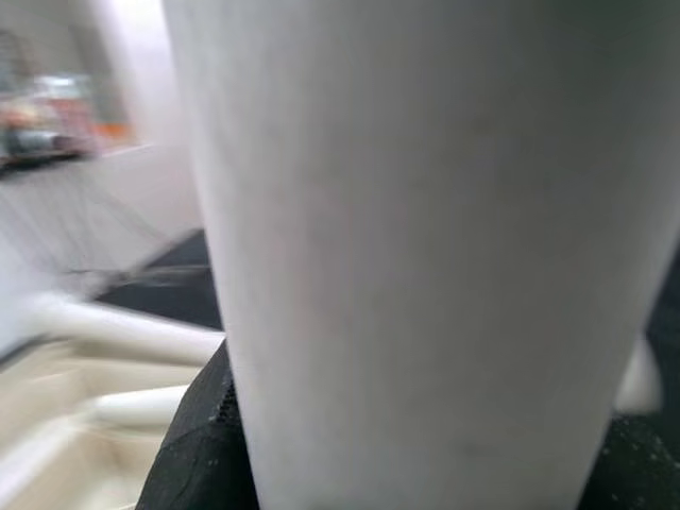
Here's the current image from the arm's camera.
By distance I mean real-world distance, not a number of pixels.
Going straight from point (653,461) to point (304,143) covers 6.5 centimeters.
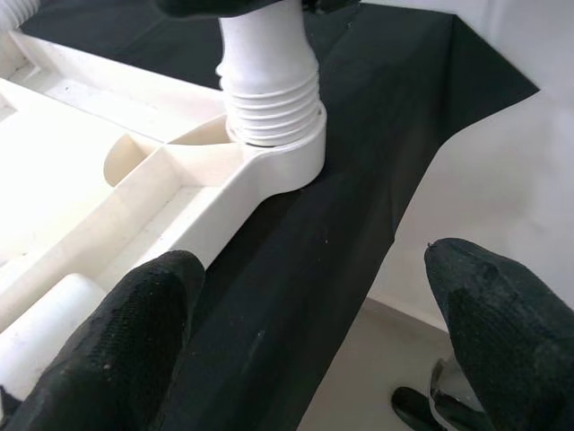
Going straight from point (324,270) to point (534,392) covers 16.9 centimeters.
